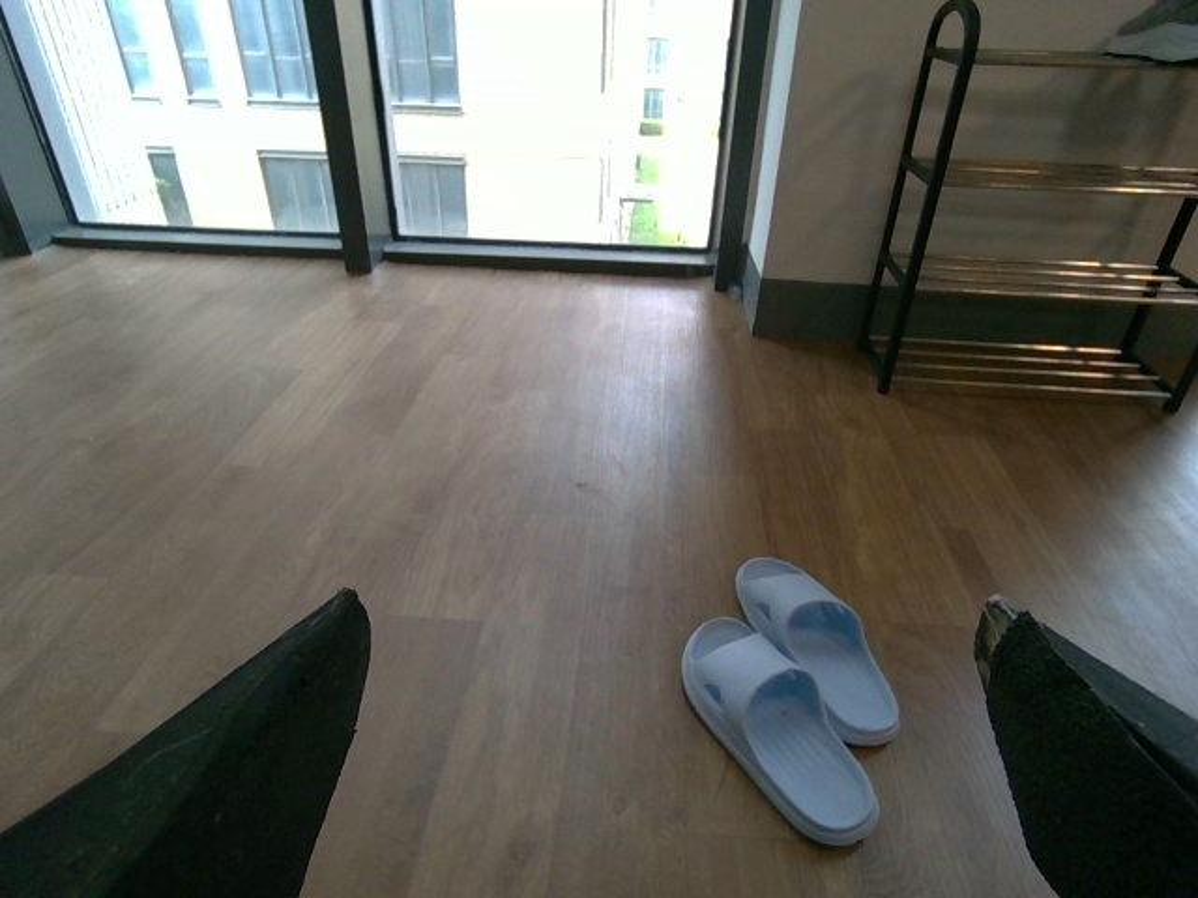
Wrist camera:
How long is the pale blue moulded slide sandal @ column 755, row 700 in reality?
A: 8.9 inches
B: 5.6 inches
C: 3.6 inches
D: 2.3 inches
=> A
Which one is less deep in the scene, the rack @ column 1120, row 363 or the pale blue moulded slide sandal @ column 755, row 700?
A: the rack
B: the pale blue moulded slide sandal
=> B
